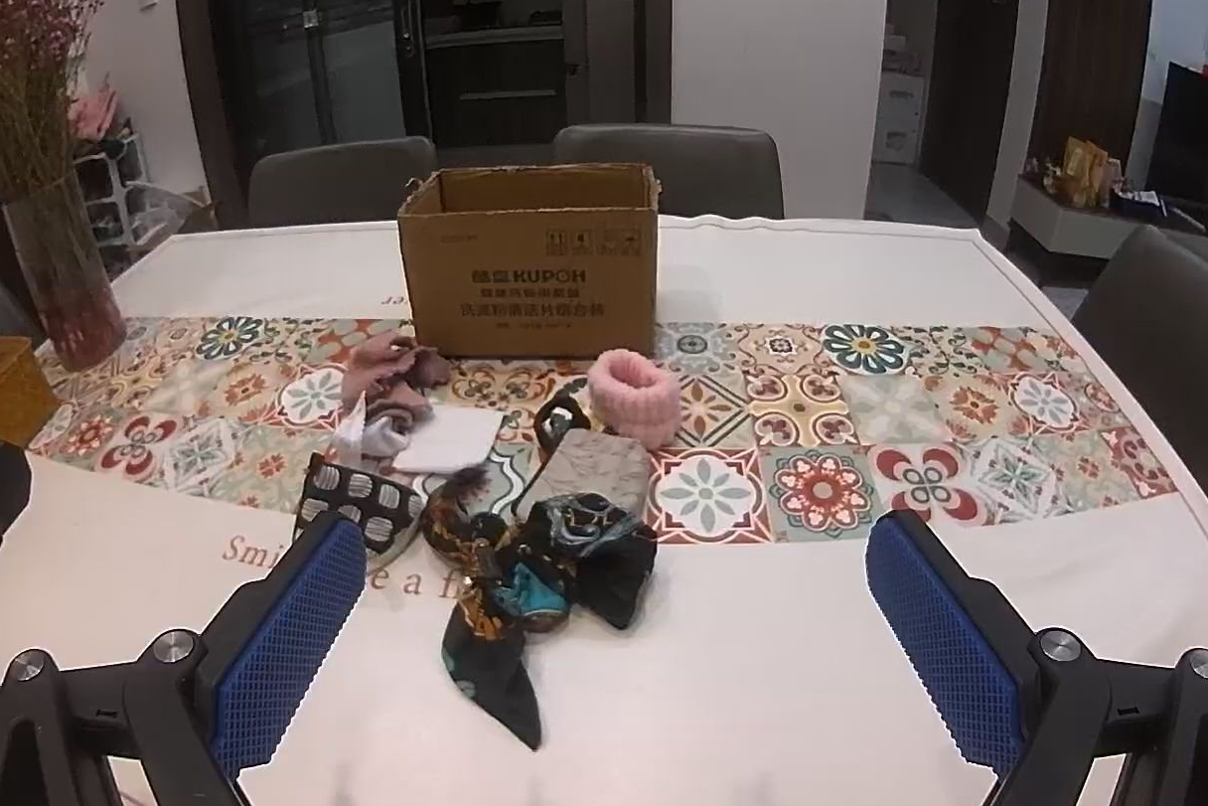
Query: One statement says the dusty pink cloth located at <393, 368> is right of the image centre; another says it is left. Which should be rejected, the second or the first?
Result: the first
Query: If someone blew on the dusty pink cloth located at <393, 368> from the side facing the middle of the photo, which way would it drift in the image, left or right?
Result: left
